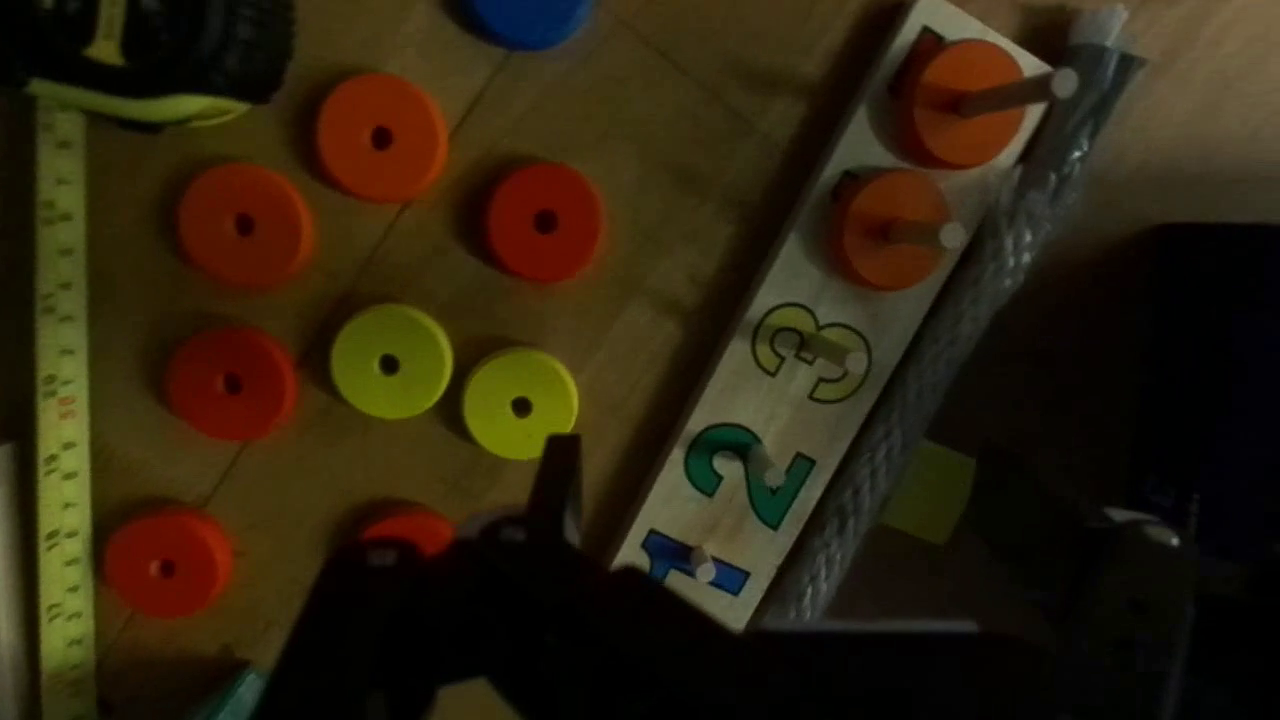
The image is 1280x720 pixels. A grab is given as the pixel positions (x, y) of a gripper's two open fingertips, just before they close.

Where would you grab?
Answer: [[183, 302], [292, 457]]

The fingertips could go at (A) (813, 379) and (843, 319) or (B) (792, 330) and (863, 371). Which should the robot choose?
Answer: A

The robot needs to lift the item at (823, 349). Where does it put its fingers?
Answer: [[809, 391], [850, 308]]

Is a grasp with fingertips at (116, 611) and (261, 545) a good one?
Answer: Yes

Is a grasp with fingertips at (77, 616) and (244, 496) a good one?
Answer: No

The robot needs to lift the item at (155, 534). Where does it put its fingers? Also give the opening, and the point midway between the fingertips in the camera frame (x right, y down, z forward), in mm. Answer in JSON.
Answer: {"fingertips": [[118, 498], [237, 608]], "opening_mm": 53, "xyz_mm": [-157, 64, 248]}

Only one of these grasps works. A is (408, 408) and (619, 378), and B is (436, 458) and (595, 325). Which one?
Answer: B

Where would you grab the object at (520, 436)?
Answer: [[473, 463], [556, 327]]

